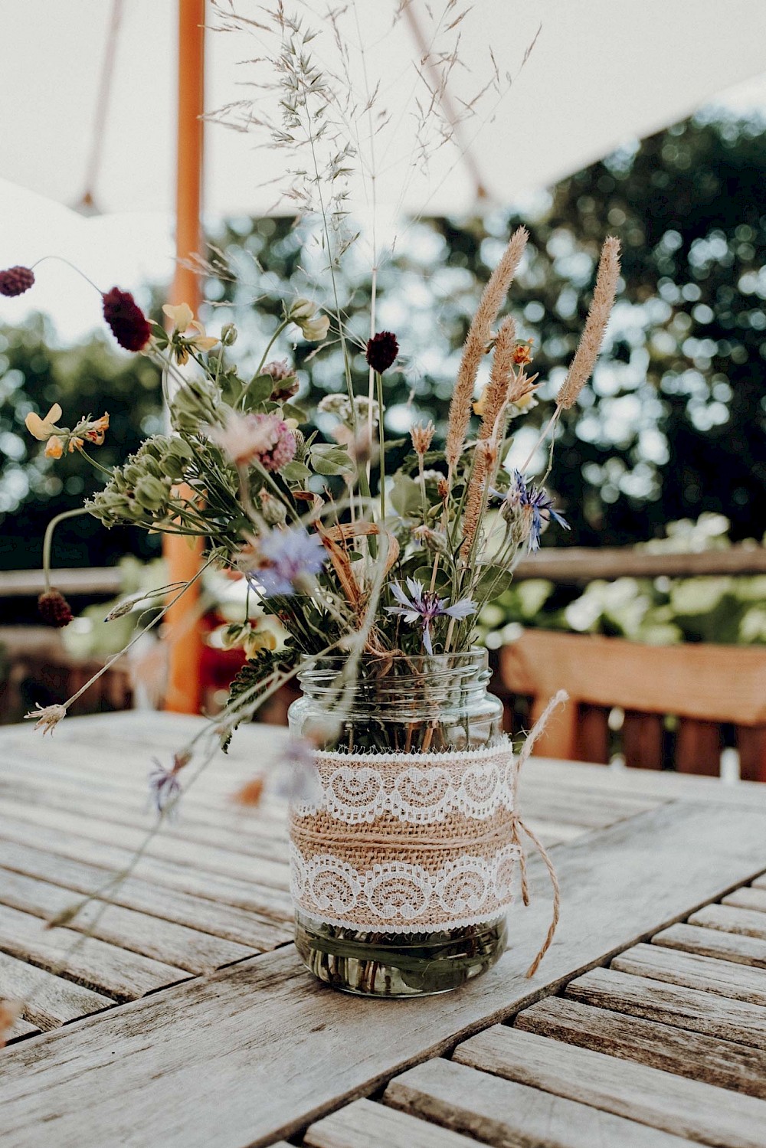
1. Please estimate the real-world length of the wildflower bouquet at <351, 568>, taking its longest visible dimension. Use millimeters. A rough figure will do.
389 millimeters
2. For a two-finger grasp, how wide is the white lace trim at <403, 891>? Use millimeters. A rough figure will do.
27 millimeters
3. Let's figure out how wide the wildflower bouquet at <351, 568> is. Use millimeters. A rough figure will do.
204 millimeters
